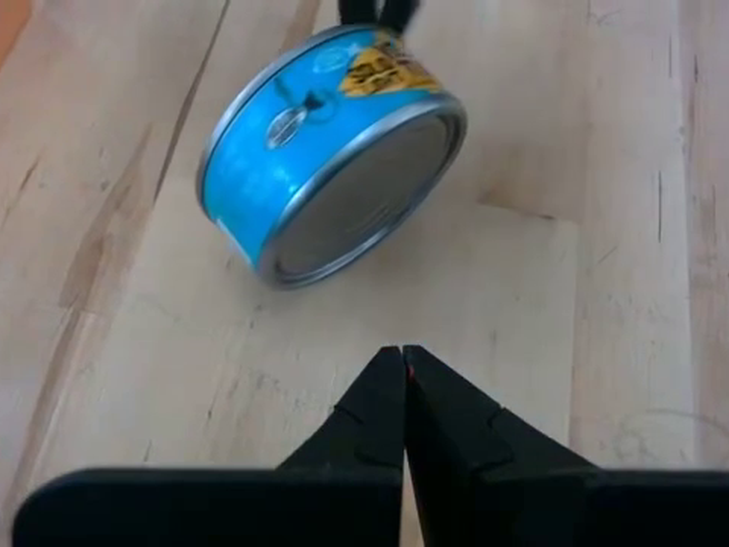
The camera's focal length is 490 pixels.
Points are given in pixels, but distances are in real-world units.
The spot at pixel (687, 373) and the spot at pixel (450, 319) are 0.09 meters apart.
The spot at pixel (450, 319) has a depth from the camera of 0.19 meters.
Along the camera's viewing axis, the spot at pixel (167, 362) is 0.18 meters out.
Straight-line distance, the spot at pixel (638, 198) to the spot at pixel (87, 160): 0.24 meters.
